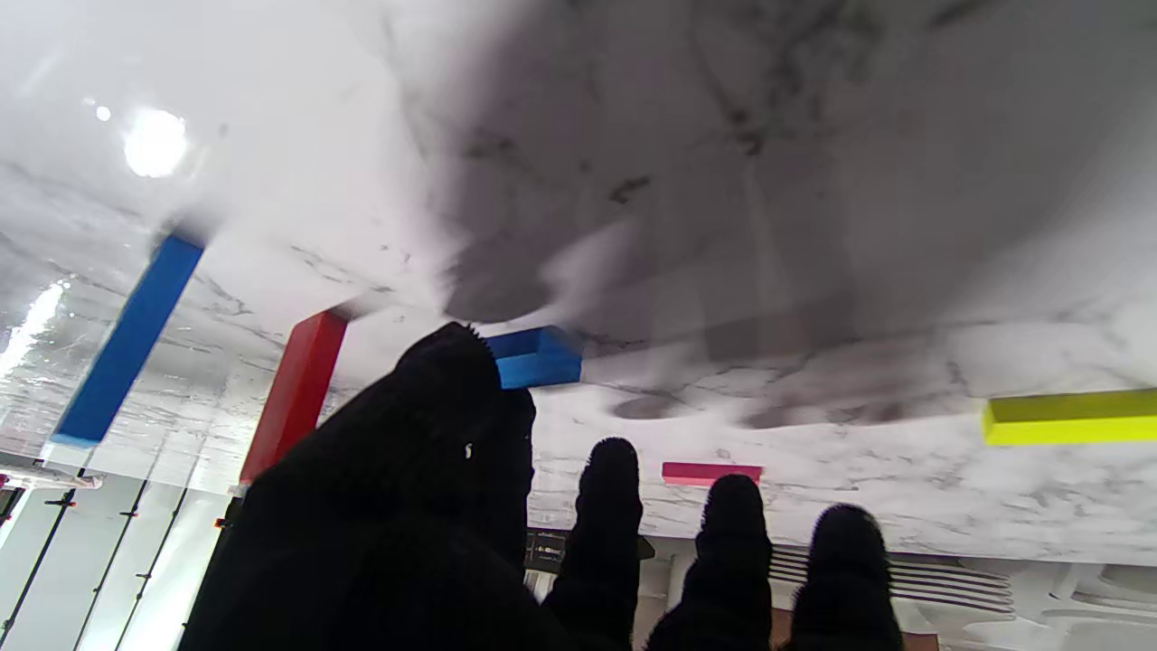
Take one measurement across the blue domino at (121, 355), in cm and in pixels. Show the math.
Actual size ≈ 4.4 cm
Endpoints: (73, 444), (185, 241)
Size in the image = sqrt((185 - 73)^2 + (444 - 241)^2) = 232 px
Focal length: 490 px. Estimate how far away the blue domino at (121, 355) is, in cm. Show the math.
Distance from the camera = focal length * actual size / size in the image = 490 * 4.4 / 232 = 9.3 cm
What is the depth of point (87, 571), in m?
3.222
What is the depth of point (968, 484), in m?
0.207
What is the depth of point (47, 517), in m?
2.928
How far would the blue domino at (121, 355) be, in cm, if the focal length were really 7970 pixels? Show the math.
Distance from the camera = focal length * actual size / size in the image = 7970 * 4.4 / 232 = 151.2 cm
